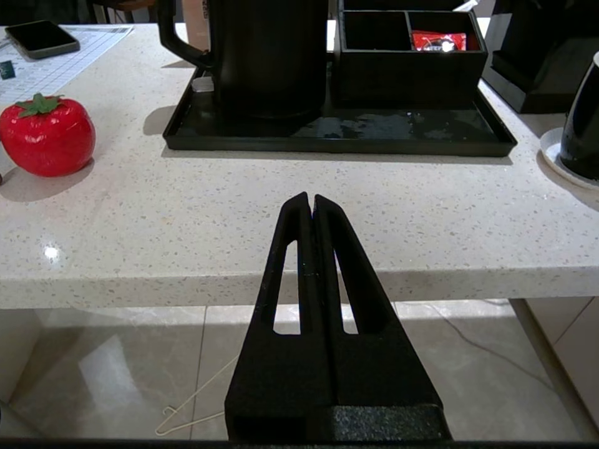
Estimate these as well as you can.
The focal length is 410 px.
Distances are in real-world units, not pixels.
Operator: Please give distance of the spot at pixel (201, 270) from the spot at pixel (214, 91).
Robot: 26.6 centimeters
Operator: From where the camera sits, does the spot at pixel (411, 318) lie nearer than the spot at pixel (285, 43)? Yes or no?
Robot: no
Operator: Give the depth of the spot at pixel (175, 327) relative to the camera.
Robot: 131.2 centimeters
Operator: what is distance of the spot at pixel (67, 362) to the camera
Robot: 120.9 centimeters
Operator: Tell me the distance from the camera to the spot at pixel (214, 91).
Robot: 48.6 centimeters
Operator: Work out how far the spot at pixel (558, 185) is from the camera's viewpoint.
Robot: 39.3 centimeters
